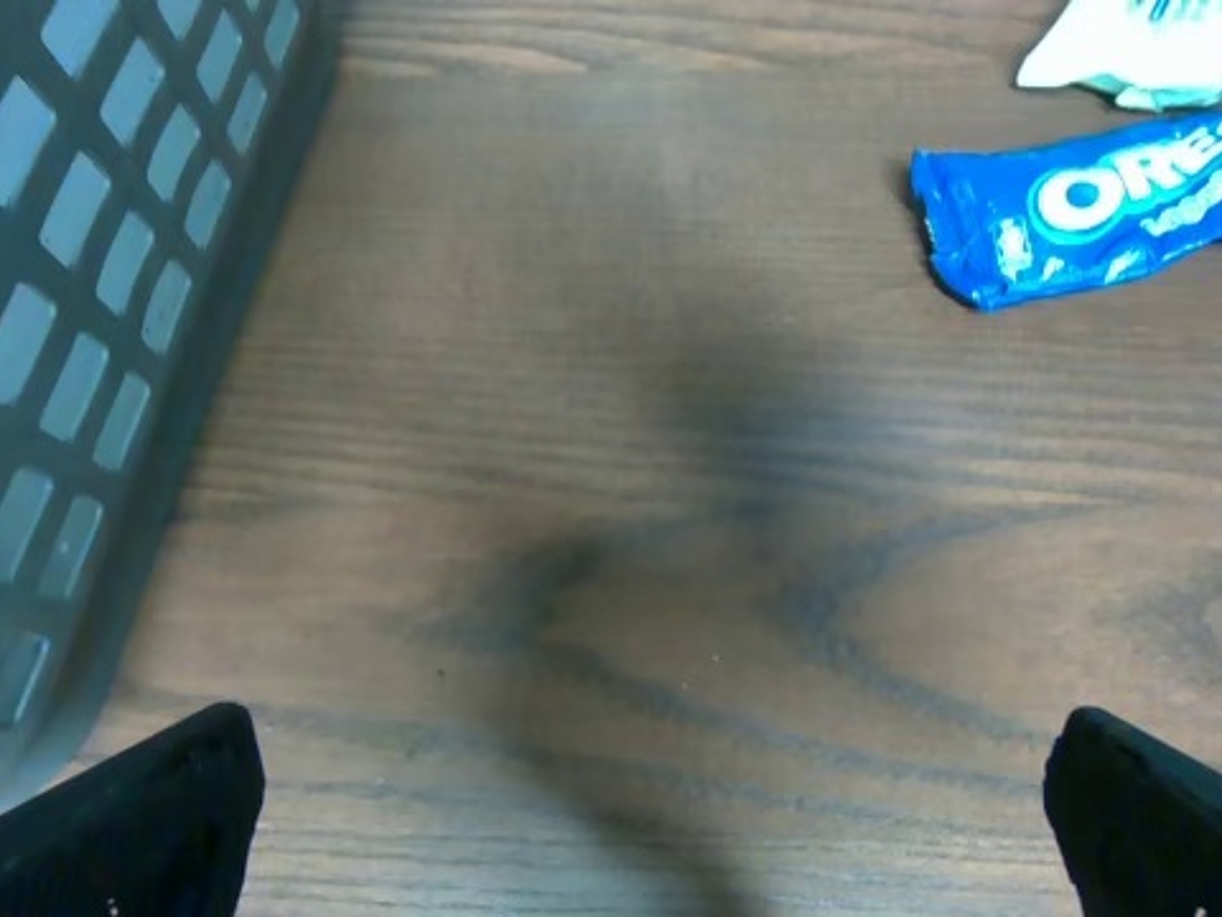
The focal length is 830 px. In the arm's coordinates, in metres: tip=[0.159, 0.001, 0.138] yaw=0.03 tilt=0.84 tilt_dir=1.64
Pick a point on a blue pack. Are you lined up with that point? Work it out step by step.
Blue pack: at (1062, 217)
Going straight down, the gripper lands at: (662, 774)
Gap right in the image ≈ 0.129 m
Gap up in the image ≈ 0.167 m
Image right, in the arm's axes = (cos(yaw), sin(yaw)) = (cos(0.03), sin(0.03)) = (1.000, 0.030)
Image up, in the arm's axes = (-sin(yaw), cos(yaw)) = (-0.030, 1.000)
Move = gap right × image right + gap up × image up = 0.129 × (1.000, 0.030) + 0.167 × (-0.030, 1.000) = (0.124, 0.171) m
Goal = tip + move = (0.159, 0.001) + (0.124, 0.171) = (0.283, 0.172) m
Distance to move = √(0.124² + 0.171²) = 0.211 m
Lined up (within 0.02 m)? 0.211 ≥ 0.02, so no
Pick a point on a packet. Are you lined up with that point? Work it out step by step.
Packet: at (1164, 52)
Going straight down, the gripper lands at: (662, 774)
Gap right in the image ≈ 0.176 m
Gap up in the image ≈ 0.236 m
Image right, in the arm's axes = (cos(yaw), sin(yaw)) = (cos(0.03), sin(0.03)) = (1.000, 0.030)
Image up, in the arm's axes = (-sin(yaw), cos(yaw)) = (-0.030, 1.000)
Move = gap right × image right + gap up × image up = 0.176 × (1.000, 0.030) + 0.236 × (-0.030, 1.000) = (0.169, 0.241) m
Goal = tip + move = (0.159, 0.001) + (0.169, 0.241) = (0.328, 0.242) m
Distance to move = √(0.169² + 0.241²) = 0.294 m
Lined up (within 0.02 m)? 0.294 ≥ 0.02, so no
